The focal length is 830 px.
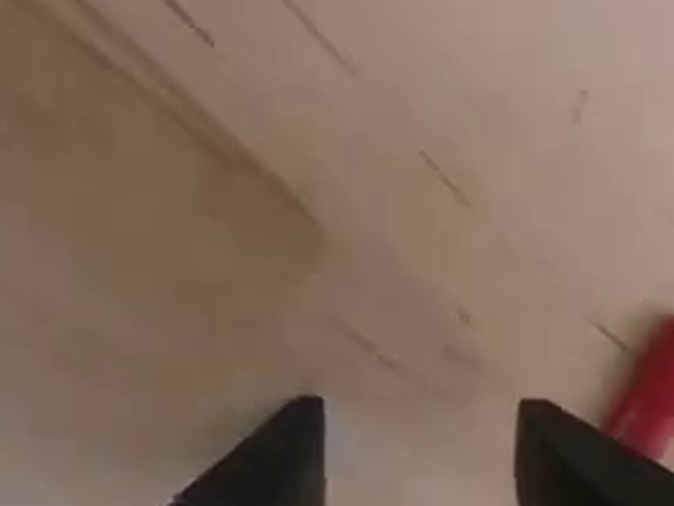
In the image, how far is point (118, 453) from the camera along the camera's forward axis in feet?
0.334

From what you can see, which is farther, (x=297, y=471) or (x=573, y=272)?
(x=573, y=272)

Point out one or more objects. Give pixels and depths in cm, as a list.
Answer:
- short red crayon [662, 387]: 12.0 cm

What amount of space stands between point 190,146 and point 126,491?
4.4 centimetres

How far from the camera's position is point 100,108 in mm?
90

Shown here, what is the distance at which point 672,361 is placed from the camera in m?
0.120

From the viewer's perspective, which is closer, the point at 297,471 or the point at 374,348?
the point at 297,471

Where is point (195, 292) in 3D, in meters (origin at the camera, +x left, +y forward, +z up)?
(0.017, 0.099, -0.005)

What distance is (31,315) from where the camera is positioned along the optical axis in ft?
0.310

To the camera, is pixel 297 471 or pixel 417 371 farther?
pixel 417 371

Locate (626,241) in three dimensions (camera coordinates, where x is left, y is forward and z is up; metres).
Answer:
(-0.040, 0.114, 0.001)

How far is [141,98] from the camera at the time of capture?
3.60 inches

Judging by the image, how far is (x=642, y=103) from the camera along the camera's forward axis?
0.109 m

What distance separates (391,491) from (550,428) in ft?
0.098

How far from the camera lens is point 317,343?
0.105m

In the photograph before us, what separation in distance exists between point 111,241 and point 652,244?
0.073m

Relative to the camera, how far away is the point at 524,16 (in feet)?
0.331

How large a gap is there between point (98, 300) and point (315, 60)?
0.037 meters
